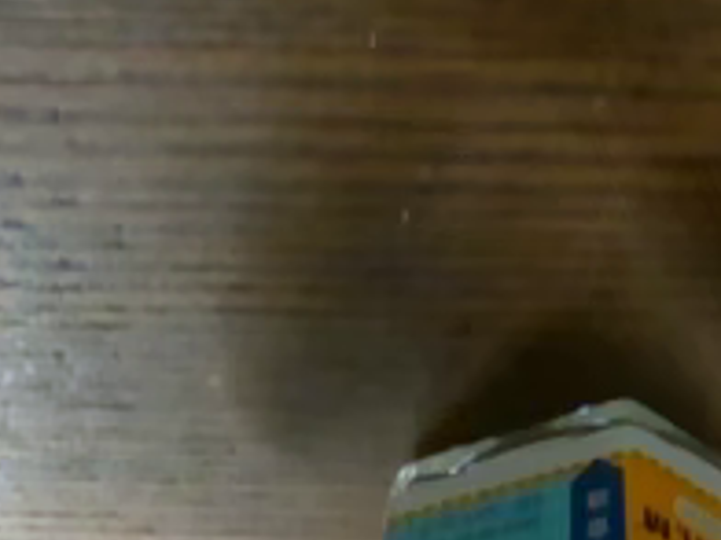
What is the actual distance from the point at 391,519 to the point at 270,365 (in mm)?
17

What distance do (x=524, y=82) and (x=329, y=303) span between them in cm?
2.6

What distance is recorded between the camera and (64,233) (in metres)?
0.103

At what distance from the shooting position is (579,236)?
95mm

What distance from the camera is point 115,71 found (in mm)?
95

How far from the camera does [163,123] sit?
96mm

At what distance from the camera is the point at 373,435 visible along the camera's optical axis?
110 millimetres

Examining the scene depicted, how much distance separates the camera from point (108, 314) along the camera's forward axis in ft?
0.351

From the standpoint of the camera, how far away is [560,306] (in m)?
0.099

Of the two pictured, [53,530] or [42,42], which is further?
[53,530]

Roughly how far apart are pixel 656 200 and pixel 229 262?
35 mm

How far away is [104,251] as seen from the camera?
10.4 cm

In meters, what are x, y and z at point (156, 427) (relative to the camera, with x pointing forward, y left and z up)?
(0.113, 0.018, -0.014)

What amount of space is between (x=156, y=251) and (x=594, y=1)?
41mm

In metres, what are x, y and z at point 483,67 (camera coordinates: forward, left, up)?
(0.089, -0.009, 0.015)

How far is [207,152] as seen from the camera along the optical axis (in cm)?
9.7

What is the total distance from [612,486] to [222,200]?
0.126 feet

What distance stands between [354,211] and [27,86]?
26mm

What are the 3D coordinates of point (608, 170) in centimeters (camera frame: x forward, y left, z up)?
(9.2, -1.9, 0.8)
